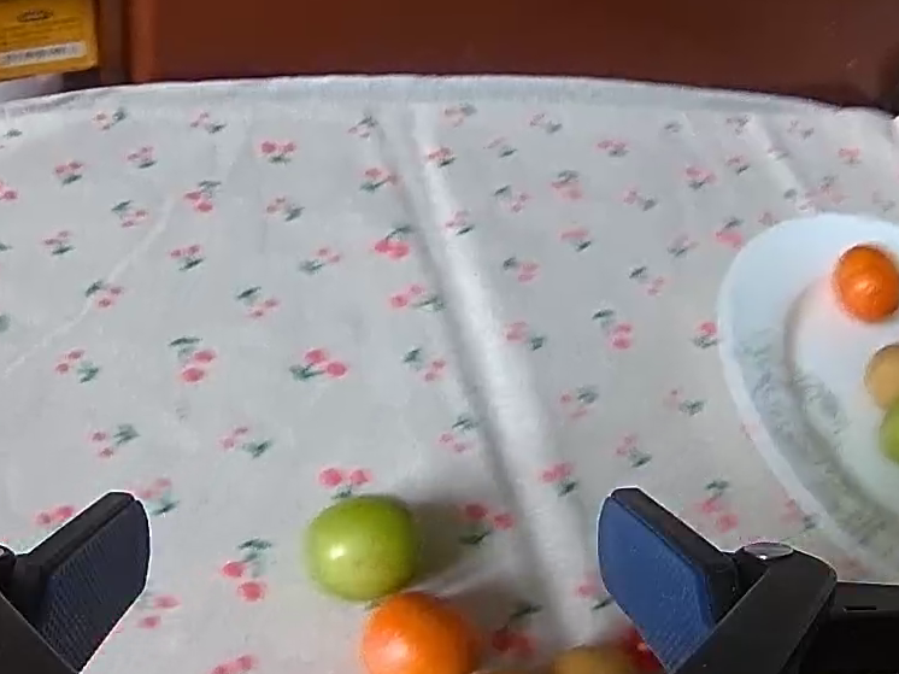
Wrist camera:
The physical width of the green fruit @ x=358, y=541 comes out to 30 mm.
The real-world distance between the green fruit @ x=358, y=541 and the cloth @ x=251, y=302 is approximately 111 mm.
